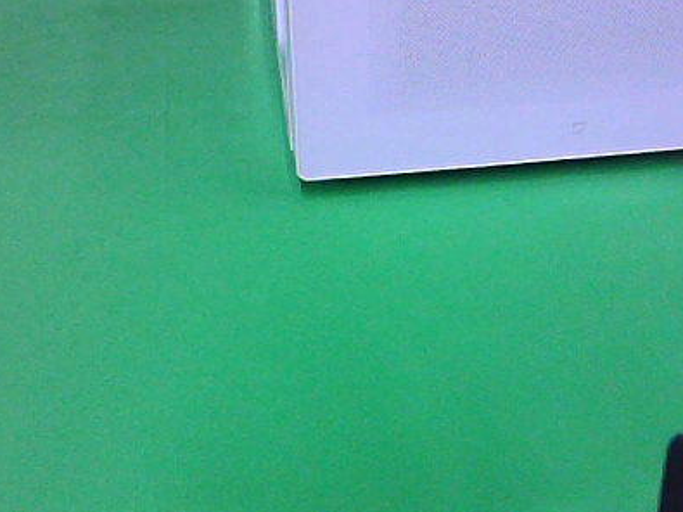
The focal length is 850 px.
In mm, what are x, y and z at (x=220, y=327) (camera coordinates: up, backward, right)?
(-40, -468, -67)

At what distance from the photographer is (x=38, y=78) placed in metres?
0.632

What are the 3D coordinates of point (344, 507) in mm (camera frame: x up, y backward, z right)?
(-117, -394, 2)

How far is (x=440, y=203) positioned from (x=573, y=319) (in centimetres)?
11.4

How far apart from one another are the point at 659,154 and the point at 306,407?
29.4cm

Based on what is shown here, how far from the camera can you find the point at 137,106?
607 millimetres

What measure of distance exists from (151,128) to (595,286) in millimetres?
312

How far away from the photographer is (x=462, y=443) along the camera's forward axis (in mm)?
417

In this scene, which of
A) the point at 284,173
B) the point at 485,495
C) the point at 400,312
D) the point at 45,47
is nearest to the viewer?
the point at 485,495

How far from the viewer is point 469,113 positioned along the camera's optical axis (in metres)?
0.512

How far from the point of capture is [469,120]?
516 mm

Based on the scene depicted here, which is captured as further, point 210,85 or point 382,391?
point 210,85

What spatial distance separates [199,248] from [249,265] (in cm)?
3.5

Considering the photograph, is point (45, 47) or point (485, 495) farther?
point (45, 47)

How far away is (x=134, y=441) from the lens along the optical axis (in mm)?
420

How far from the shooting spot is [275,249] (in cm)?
50.8

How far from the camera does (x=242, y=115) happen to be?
23.51 inches

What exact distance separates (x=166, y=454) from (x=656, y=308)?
0.897 ft

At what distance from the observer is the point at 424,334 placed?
0.463 m

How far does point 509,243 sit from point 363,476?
178 mm

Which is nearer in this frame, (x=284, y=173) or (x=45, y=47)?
(x=284, y=173)

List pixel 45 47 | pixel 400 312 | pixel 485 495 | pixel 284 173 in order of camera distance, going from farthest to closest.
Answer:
pixel 45 47 → pixel 284 173 → pixel 400 312 → pixel 485 495

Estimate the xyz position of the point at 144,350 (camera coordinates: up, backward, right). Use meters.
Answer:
(-0.051, -0.459, -0.107)
